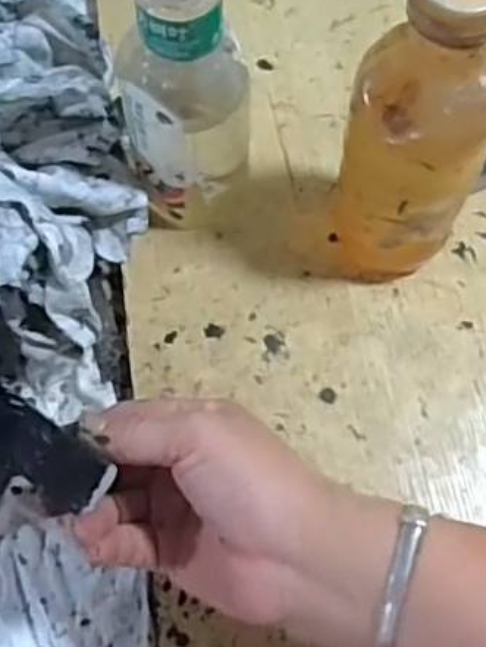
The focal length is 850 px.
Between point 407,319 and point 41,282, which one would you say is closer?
point 41,282

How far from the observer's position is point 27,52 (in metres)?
0.551

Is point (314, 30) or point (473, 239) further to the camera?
point (314, 30)

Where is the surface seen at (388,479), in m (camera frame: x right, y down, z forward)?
(0.080, 0.085, 0.472)

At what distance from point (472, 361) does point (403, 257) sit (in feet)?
0.246

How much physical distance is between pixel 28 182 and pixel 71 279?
2.39 inches

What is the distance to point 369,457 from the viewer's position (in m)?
0.476

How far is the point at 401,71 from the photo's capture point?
379mm

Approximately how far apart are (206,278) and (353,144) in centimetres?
13.1

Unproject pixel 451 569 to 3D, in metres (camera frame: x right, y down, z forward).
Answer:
(0.073, 0.087, 0.304)

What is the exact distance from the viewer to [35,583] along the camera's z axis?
46.0 cm

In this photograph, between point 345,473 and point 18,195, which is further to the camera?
point 345,473

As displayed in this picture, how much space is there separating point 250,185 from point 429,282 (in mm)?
126

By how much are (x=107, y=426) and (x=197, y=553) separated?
0.210 ft

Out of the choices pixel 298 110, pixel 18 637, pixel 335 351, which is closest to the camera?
pixel 18 637

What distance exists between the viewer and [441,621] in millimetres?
303

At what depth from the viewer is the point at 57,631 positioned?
45.0cm

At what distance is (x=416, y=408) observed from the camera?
1.603 ft

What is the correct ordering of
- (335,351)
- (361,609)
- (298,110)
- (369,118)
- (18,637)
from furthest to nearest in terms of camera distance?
(298,110) > (335,351) > (18,637) > (369,118) > (361,609)

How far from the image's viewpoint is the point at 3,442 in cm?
35.7

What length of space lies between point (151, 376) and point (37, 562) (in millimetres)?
116

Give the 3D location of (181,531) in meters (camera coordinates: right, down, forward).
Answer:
(-0.026, 0.088, 0.367)

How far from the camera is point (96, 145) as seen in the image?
1.531 feet
